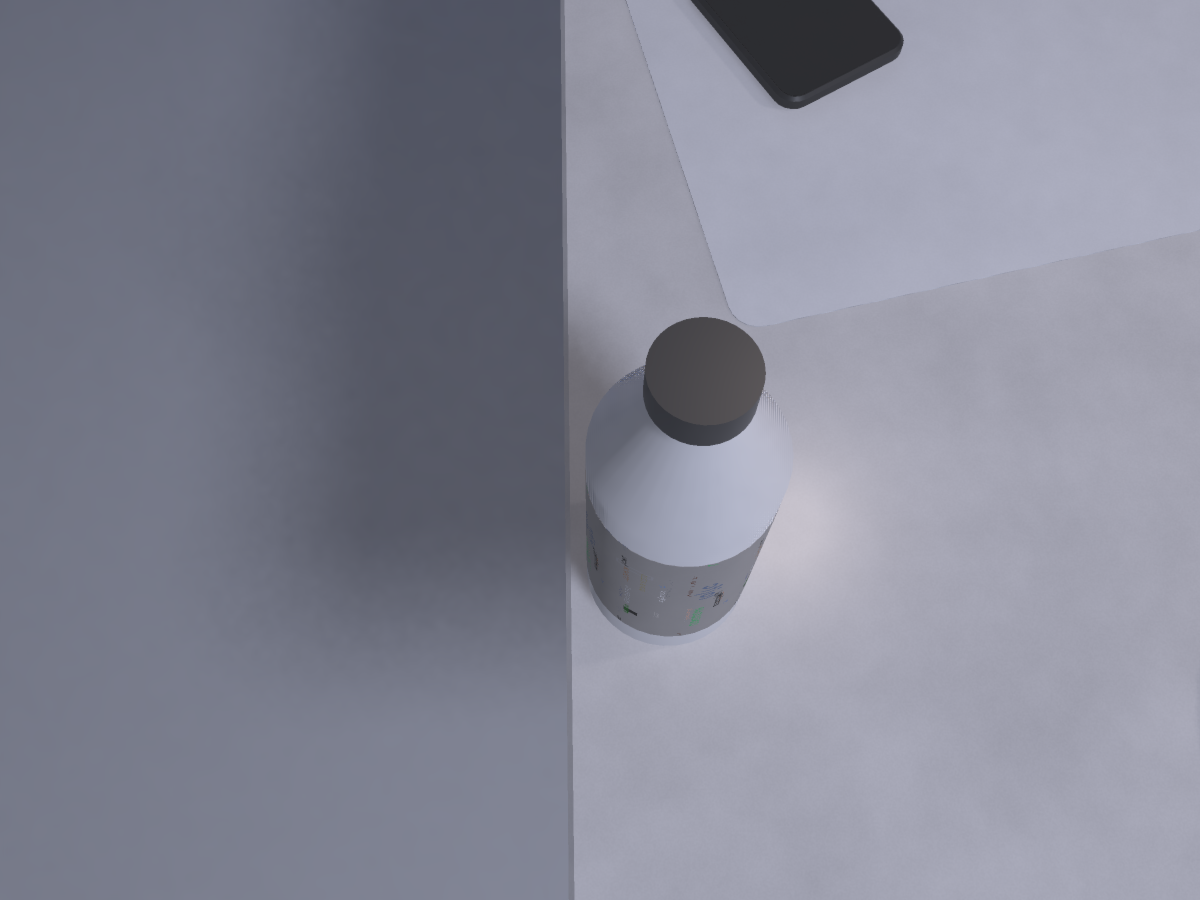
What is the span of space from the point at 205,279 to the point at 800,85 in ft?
3.502

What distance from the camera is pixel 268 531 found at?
4.249 ft

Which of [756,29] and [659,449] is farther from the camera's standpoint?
[756,29]

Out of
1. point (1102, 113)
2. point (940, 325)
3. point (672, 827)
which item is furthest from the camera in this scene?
point (1102, 113)

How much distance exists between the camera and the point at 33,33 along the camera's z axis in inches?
61.65

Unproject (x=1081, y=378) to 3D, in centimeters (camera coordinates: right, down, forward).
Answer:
(19.7, -2.9, 47.5)

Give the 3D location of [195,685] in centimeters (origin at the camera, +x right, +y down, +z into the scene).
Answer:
(-42.9, 25.0, 122.8)

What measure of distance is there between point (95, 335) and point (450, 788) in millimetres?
692

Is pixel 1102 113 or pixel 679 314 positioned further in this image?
pixel 1102 113

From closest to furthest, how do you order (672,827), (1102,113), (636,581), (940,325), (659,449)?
(659,449), (636,581), (672,827), (940,325), (1102,113)

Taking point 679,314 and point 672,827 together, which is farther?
point 679,314

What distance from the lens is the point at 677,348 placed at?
0.950 ft

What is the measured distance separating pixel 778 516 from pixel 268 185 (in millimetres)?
1191

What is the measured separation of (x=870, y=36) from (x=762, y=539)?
0.292m

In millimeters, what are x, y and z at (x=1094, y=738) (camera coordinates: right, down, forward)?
(179, 104, 419)

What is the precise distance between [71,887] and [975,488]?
105.4cm

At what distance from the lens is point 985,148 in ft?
1.700

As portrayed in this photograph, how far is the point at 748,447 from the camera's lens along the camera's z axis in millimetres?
307

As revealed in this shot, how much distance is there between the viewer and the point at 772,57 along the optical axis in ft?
1.729

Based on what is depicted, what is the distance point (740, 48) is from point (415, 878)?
90.9 cm

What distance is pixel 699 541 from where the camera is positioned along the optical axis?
1.054 feet

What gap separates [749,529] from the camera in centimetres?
32.4

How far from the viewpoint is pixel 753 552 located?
0.355m
